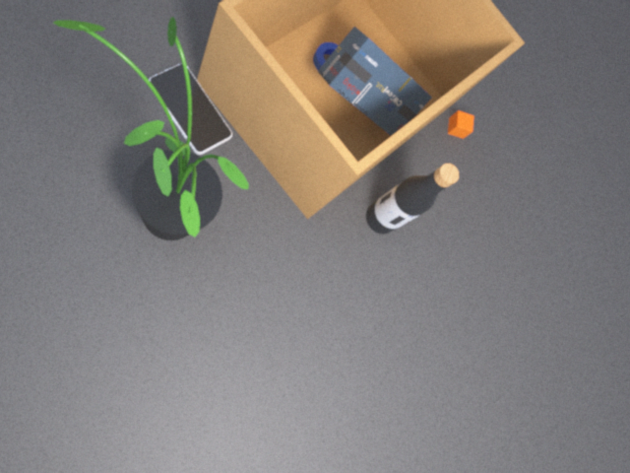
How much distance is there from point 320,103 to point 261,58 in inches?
10.74

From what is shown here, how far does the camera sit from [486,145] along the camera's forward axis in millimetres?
1181

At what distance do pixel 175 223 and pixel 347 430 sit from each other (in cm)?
42.5

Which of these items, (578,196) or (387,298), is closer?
(387,298)

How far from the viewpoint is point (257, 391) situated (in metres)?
0.920

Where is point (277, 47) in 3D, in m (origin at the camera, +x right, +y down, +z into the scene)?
(-0.068, -0.340, 1.079)

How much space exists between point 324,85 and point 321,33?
0.105 meters

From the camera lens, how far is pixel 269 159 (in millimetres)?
988

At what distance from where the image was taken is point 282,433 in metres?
0.916

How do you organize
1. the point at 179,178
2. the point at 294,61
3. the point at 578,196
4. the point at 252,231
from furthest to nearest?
the point at 578,196
the point at 294,61
the point at 252,231
the point at 179,178

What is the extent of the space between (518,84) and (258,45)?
0.661m

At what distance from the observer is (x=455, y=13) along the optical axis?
102.7cm

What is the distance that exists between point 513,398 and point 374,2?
777mm

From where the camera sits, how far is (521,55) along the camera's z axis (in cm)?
127.0

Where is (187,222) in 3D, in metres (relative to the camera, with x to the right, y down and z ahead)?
(-0.124, -0.014, 0.583)

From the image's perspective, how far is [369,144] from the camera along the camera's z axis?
3.580 ft

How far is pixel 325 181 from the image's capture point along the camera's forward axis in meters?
0.894

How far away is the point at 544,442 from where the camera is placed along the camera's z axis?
1.058 meters

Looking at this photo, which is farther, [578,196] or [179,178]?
[578,196]

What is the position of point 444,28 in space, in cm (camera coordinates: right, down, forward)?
(22.9, -36.9, 106.4)

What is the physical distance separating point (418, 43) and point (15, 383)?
886 mm

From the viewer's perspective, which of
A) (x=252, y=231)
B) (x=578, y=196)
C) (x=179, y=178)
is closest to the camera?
(x=179, y=178)
